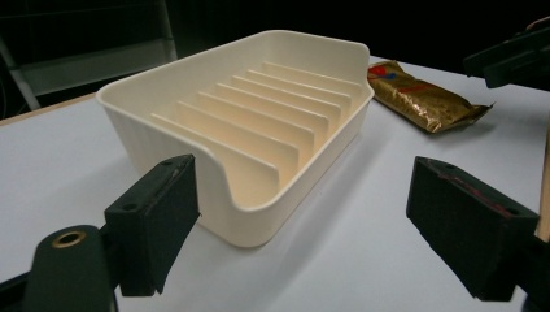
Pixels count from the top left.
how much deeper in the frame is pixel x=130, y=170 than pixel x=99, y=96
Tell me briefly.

I'd say 0.084 metres.

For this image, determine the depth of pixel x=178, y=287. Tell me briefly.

Its depth is about 0.180 metres.

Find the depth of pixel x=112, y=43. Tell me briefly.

Roughly 1.536 metres from the viewpoint.

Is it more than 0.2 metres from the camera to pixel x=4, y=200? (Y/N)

Y

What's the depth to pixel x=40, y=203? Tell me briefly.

0.235 metres from the camera.

